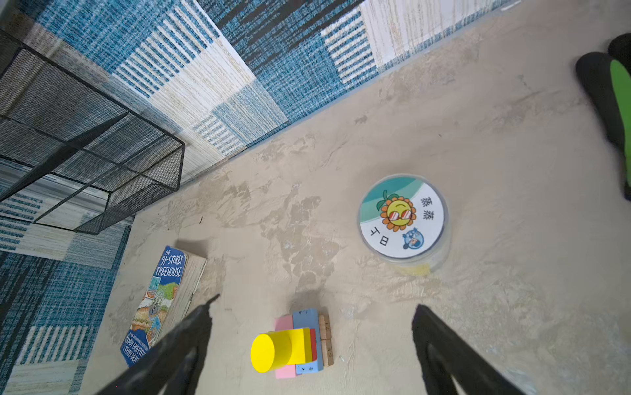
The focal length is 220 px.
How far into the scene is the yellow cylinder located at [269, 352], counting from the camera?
8.5 inches

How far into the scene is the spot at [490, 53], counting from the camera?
12.8 inches

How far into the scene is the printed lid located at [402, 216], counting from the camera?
8.2 inches

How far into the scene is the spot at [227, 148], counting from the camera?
22.3 inches

